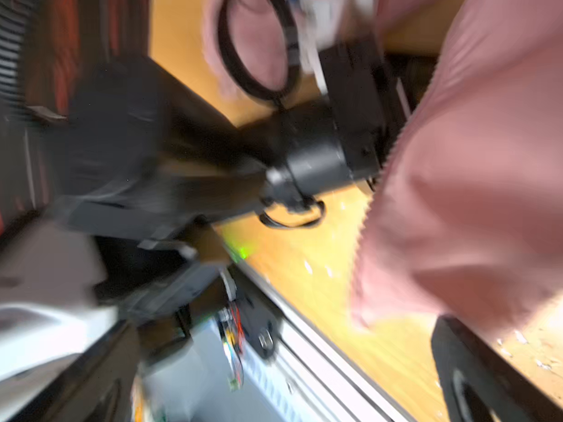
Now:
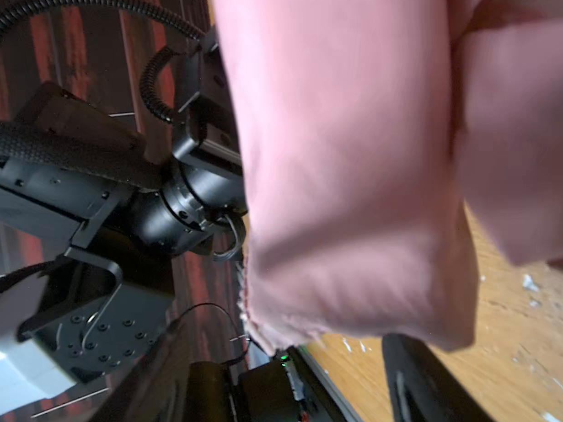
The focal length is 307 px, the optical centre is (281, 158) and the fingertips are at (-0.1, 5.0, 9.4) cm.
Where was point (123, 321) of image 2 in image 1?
[189, 287]
